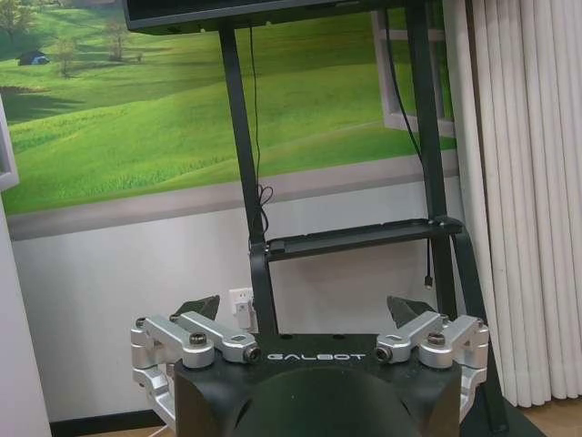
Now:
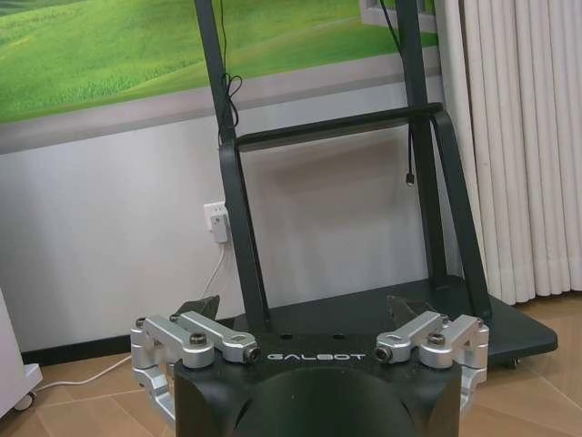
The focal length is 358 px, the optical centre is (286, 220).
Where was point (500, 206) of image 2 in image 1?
[515, 311]
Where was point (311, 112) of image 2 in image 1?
[334, 207]
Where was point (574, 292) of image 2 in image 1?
out of view
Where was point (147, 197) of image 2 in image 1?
[176, 280]
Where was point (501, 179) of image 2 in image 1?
[517, 286]
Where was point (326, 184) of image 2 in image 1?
[347, 274]
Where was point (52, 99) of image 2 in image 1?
[94, 189]
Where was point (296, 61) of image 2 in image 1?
[321, 160]
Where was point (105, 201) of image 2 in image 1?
[137, 283]
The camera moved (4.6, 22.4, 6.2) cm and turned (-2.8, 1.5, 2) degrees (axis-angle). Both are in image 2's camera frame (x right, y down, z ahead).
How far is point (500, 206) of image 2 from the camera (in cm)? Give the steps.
Same point in image 1: (515, 311)
Lens distortion: small
Without the rotation = (515, 311) rotated by (2.8, -1.5, -2) degrees = (502, 284)
Parallax in y = 284 − 206 = 78 px
Pixels from centre = 284 − 220 = 64 px
Depth = (focal length × move down − pixels from centre × move ahead) ÷ parallax = (358 × 22.4 − 64 × 6.2) ÷ 78 = (8019.2 − 396.8) ÷ 78 = 7622.4 ÷ 78 = 97.7 cm
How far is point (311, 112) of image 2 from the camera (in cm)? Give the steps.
Same point in image 1: (334, 207)
Lens distortion: small
Without the rotation = (334, 207) rotated by (2.8, -1.5, -2) degrees = (324, 188)
Parallax in y = 188 − 112 = 76 px
Pixels from centre = 188 − 220 = -32 px
Depth = (focal length × move down − pixels from centre × move ahead) ÷ parallax = (358 × 22.4 − (-32) × 6.2) ÷ 76 = (8019.2 − (-198.4)) ÷ 76 = 8217.6 ÷ 76 = 108.1 cm
